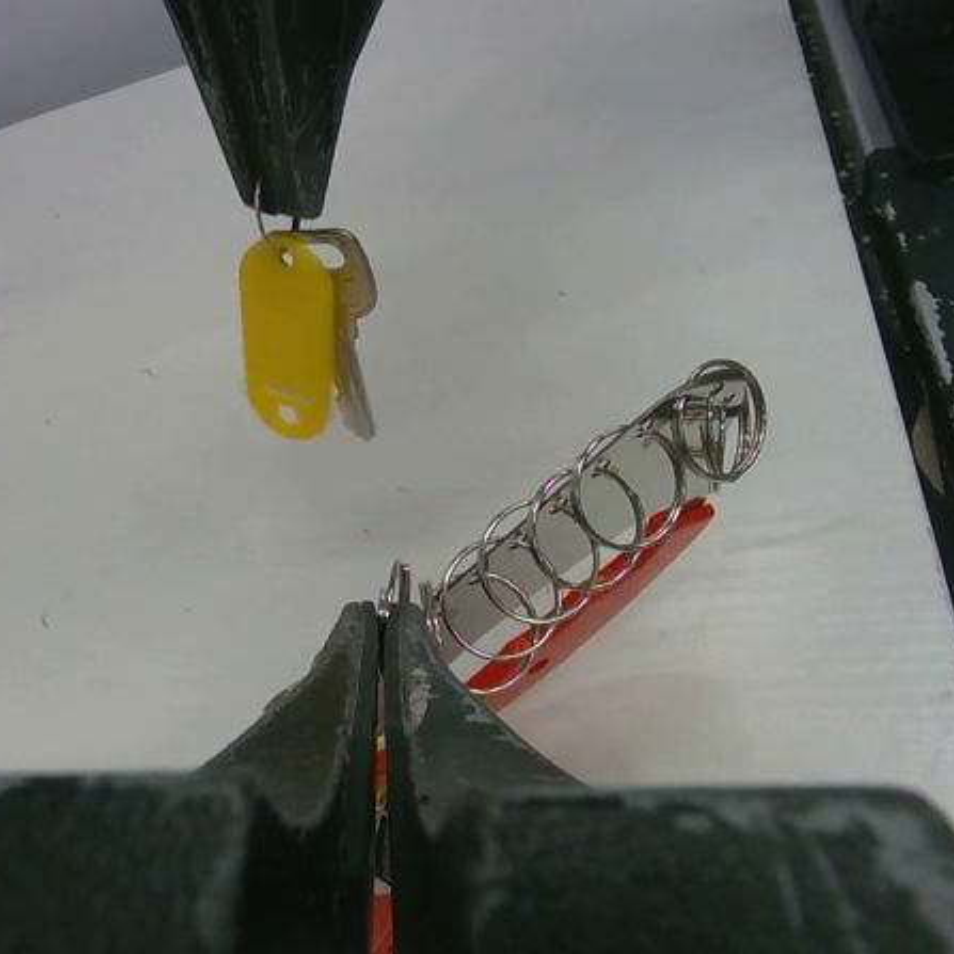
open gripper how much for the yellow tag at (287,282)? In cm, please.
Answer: Roughly 1.9 centimeters
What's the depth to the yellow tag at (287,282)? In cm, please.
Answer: Roughly 16.5 centimeters
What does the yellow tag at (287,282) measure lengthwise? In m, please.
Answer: Roughly 0.043 meters
